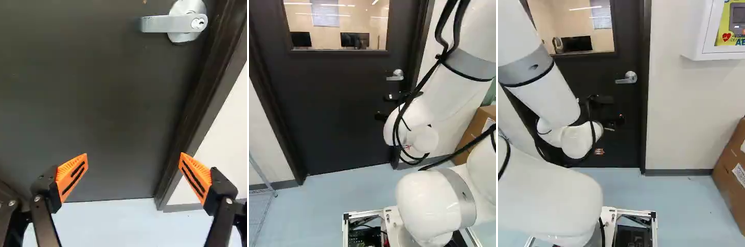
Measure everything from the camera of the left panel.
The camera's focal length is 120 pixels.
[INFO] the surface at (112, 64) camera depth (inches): 13
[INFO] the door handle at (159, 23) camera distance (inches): 9
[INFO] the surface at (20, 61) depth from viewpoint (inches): 13
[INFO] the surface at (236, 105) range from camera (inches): 13
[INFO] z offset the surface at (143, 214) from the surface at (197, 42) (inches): 20
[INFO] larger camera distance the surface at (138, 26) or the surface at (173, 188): surface at (173, 188)
